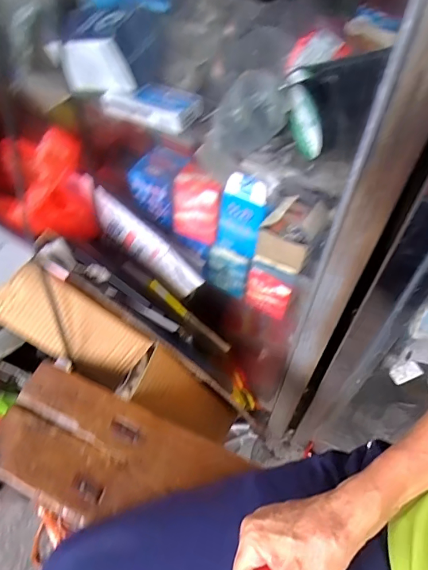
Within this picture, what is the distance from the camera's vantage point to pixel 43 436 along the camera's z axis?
522 millimetres

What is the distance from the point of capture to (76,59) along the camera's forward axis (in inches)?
17.10

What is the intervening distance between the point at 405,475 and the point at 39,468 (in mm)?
404

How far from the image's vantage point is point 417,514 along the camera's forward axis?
0.325 metres

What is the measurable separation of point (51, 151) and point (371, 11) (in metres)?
0.408

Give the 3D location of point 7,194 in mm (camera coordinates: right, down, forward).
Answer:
(-276, -121, 566)

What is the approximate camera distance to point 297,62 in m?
0.456

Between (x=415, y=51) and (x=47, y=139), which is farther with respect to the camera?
(x=47, y=139)

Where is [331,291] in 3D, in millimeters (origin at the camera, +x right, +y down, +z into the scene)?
(135, 8, 485)

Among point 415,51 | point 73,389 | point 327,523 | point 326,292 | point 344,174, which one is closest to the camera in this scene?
point 415,51

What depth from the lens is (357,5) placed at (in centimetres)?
48.8

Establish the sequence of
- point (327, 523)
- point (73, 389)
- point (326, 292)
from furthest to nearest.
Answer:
point (73, 389)
point (326, 292)
point (327, 523)

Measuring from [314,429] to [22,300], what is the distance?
0.570m

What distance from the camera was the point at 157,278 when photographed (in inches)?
24.61

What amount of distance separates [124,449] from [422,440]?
1.129 ft

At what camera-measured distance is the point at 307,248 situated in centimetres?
48.0

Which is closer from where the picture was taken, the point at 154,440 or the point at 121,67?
the point at 121,67

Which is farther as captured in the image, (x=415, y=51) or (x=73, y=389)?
(x=73, y=389)

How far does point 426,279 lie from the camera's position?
16.27 inches

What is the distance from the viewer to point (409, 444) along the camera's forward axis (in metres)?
0.309

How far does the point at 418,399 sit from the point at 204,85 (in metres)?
0.661

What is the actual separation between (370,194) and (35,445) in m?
0.470

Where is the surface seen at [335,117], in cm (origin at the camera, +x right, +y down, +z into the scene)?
(11.5, -15.9, 40.1)
